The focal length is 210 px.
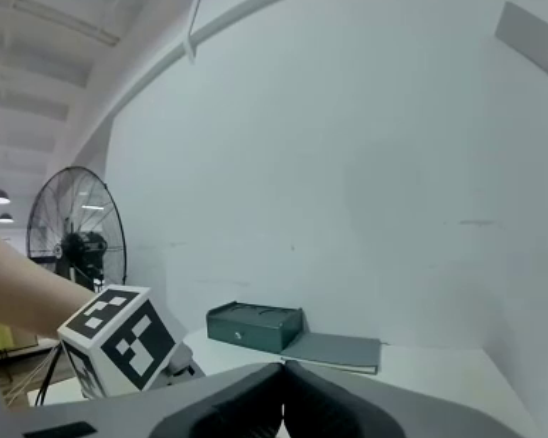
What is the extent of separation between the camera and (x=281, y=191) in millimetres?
678

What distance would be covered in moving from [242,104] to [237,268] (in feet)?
2.053

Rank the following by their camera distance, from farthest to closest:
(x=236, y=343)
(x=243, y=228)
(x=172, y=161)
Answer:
(x=172, y=161) > (x=243, y=228) > (x=236, y=343)

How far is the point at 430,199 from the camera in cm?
46.9

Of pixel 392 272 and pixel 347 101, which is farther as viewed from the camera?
pixel 347 101

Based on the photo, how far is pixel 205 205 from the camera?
33.27 inches

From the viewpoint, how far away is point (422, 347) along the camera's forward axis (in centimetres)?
42.4

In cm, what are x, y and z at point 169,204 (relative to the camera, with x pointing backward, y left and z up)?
(-97.4, 49.4, 8.0)

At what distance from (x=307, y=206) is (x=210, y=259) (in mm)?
429

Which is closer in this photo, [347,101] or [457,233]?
[457,233]

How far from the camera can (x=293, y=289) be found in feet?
2.047

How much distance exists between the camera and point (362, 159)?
1.858 ft

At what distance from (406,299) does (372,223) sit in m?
0.217

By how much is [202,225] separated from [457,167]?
866 mm

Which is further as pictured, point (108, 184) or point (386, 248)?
point (108, 184)

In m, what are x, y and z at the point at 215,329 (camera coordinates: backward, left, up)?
(-0.576, 0.180, -0.325)

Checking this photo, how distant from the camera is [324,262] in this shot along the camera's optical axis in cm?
58.7

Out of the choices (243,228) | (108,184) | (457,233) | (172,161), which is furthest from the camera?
(108,184)

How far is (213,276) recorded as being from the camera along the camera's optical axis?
789 mm

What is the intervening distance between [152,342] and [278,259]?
522mm

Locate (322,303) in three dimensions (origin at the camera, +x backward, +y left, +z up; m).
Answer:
(-0.573, -0.141, -0.241)

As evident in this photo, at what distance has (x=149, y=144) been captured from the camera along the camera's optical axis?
113.9cm

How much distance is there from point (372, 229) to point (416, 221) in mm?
115
